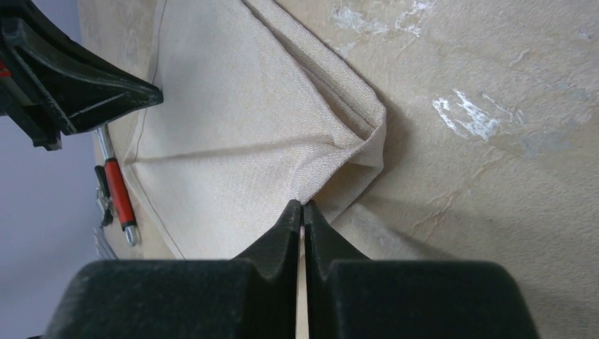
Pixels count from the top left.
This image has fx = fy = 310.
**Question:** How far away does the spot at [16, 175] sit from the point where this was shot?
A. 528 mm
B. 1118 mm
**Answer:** A. 528 mm

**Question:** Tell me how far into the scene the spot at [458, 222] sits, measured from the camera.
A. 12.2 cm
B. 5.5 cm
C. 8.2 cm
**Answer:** A. 12.2 cm

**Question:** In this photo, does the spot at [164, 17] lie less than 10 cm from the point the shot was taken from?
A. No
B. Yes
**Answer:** A. No

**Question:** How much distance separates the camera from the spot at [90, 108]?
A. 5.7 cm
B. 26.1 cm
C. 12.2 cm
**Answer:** B. 26.1 cm

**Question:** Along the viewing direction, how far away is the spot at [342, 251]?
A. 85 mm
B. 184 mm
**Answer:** A. 85 mm

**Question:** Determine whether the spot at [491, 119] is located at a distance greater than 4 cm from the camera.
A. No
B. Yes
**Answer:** B. Yes

